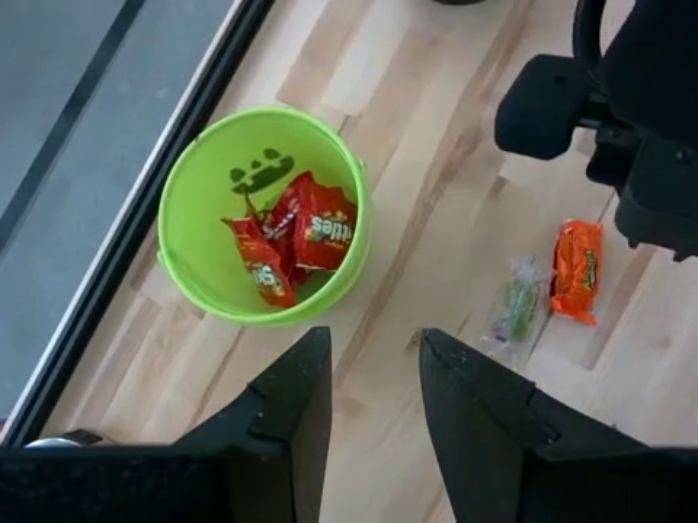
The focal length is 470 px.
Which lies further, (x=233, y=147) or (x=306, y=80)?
(x=306, y=80)

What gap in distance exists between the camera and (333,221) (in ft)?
1.18

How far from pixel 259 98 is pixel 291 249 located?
0.18 metres

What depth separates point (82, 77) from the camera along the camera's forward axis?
5.139 ft

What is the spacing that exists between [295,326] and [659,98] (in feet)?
1.09

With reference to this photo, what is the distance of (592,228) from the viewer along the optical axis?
1.200 feet

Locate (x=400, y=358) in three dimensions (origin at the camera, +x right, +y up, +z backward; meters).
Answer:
(0.042, -0.080, -0.390)

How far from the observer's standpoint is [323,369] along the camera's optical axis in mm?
83

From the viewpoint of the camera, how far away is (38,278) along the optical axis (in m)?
1.48

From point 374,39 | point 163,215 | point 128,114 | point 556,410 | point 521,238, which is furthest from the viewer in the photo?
point 128,114

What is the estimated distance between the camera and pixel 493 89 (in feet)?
1.34

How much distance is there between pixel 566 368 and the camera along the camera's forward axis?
363 mm

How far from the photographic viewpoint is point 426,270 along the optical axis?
1.300ft

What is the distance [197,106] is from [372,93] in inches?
6.60

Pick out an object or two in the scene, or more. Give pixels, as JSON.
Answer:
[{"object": "green cup", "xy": [265, 211]}]

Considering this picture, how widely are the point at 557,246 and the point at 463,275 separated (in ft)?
0.25

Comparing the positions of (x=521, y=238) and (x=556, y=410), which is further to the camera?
(x=521, y=238)

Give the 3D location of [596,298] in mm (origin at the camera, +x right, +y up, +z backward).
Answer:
(191, -29, -366)
